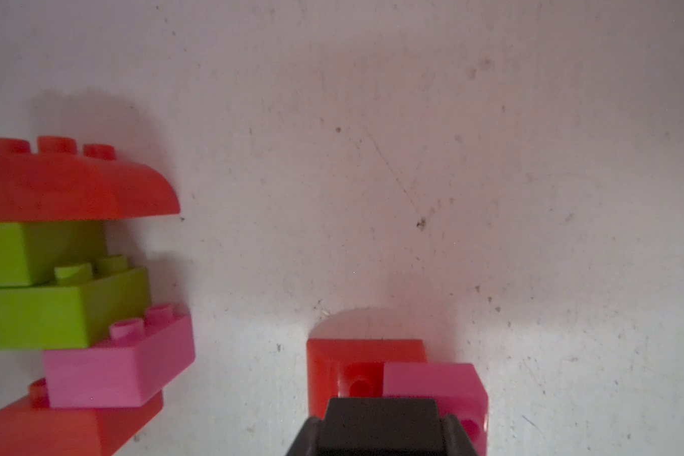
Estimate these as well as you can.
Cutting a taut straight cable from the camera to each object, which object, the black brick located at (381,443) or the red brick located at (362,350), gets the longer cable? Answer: the red brick
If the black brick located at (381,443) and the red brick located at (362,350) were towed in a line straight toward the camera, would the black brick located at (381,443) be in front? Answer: yes
